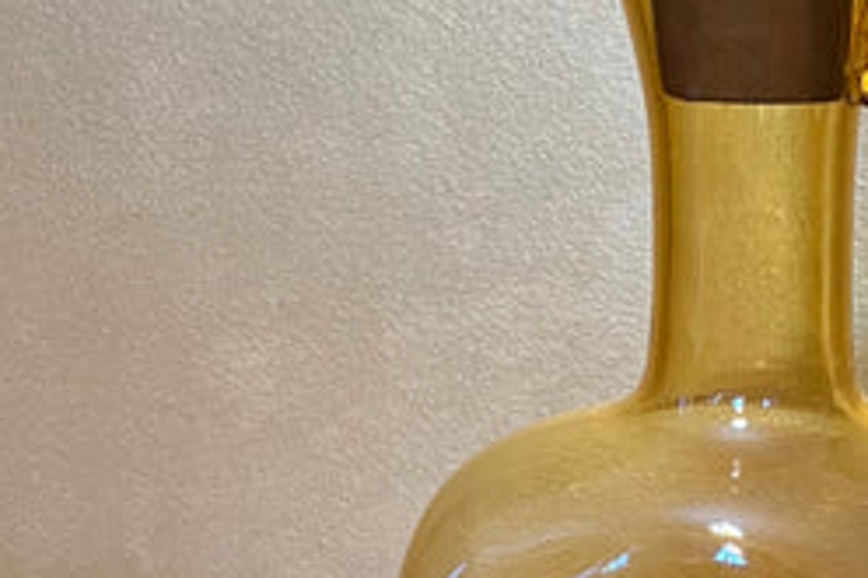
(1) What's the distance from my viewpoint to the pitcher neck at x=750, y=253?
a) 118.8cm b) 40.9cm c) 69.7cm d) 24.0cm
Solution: c
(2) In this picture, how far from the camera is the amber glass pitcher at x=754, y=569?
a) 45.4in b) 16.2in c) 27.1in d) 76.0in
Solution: c
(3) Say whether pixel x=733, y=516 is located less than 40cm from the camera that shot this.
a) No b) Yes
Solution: a
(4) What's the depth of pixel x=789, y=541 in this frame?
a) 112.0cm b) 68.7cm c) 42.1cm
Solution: b
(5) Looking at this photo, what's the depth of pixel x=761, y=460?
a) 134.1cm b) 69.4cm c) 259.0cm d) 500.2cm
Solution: b
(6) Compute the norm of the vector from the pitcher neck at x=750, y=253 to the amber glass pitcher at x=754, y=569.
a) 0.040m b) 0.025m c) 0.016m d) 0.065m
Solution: d
